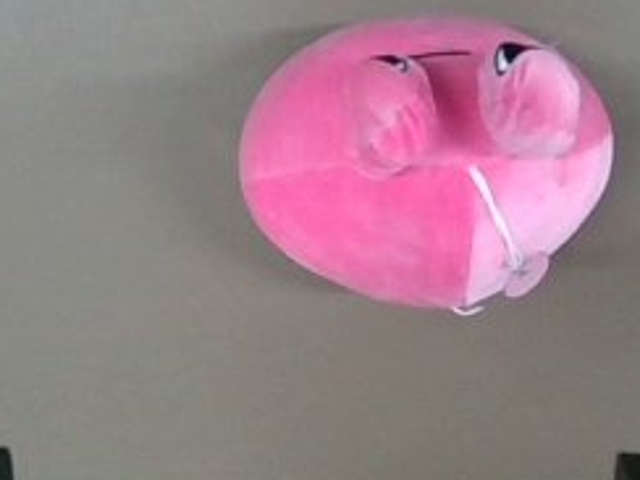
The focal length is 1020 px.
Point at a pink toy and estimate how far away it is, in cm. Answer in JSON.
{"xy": [426, 156], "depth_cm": 43.3}
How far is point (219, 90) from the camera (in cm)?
59.0
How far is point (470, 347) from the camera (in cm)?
61.5
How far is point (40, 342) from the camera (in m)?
0.601
